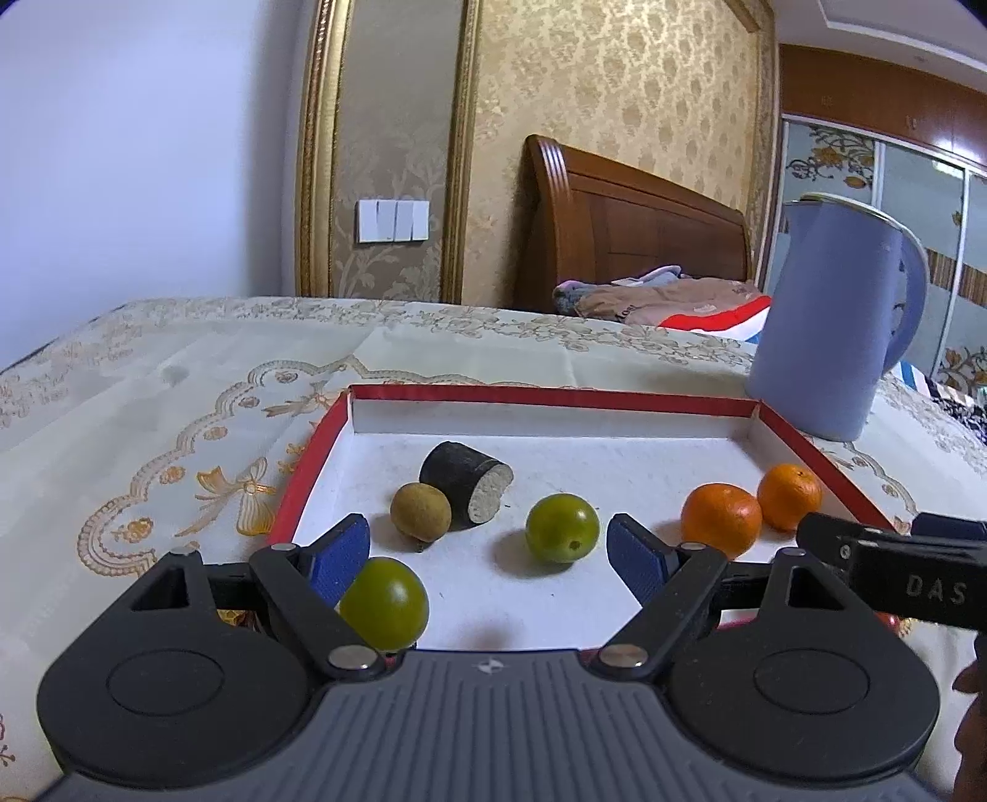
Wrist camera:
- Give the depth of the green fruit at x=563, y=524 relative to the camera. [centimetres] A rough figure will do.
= 20
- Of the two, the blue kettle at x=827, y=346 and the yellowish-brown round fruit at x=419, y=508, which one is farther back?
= blue kettle
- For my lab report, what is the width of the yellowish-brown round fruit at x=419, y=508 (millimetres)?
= 29
